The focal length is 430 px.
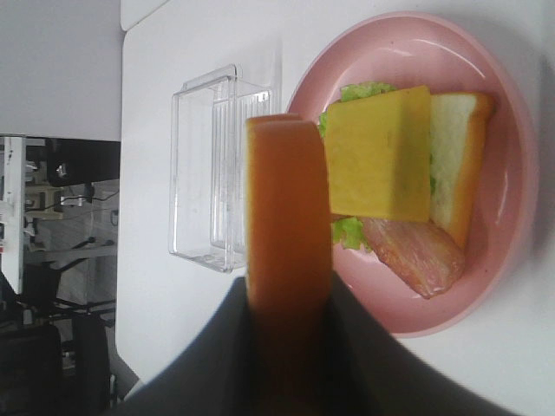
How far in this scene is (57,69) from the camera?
79.0 cm

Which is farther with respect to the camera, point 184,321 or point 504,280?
point 184,321

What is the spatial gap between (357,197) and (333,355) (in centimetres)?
20.7

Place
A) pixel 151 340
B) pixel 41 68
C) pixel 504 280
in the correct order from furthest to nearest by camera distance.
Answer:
pixel 41 68 → pixel 151 340 → pixel 504 280

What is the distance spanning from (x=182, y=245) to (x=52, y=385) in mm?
2283

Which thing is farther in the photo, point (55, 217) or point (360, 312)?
point (55, 217)

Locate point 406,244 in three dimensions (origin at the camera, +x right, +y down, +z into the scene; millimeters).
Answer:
(78, 32, 266)

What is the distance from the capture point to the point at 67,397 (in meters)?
2.344

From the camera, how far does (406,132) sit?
263 millimetres

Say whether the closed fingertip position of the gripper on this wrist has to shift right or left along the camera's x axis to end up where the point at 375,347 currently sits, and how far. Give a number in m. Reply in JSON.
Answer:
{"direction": "right", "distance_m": 0.018}

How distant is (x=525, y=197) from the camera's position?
21.8 cm

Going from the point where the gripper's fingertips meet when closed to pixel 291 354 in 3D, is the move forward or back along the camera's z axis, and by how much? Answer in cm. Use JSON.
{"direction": "back", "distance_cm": 2.7}

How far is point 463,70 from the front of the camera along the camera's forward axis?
257 millimetres

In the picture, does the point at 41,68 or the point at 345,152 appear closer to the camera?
the point at 345,152

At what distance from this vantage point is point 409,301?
0.288 meters

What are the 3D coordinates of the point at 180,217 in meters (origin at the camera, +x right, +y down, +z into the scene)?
(-0.115, 0.031, 0.516)

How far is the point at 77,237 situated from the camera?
4319 mm

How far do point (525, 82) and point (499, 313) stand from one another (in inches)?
5.14

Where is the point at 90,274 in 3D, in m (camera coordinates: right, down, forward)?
(-1.574, 0.691, 3.673)

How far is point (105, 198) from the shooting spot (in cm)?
377.5

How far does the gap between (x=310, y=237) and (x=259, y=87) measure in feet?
1.188

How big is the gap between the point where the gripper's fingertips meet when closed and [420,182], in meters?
0.164

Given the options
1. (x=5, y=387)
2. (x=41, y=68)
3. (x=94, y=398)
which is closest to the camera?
(x=41, y=68)

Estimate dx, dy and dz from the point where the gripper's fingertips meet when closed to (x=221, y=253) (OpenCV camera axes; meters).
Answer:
(-0.066, 0.040, 0.385)

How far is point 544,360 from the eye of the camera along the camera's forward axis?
23.2 cm

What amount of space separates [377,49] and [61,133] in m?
0.679

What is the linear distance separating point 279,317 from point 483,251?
0.197 meters
